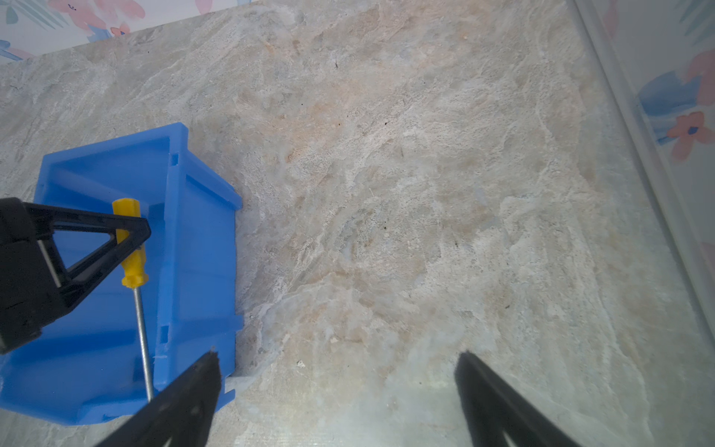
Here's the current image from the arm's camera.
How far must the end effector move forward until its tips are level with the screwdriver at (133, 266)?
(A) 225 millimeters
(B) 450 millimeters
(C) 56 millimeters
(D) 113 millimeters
D
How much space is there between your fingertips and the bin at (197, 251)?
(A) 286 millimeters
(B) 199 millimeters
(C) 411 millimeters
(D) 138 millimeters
B
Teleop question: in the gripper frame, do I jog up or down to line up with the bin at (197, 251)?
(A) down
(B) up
A
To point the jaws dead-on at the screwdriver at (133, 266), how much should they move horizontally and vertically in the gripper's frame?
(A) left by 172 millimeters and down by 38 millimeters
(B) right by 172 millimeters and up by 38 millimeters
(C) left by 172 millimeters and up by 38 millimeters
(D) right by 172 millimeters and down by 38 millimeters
A
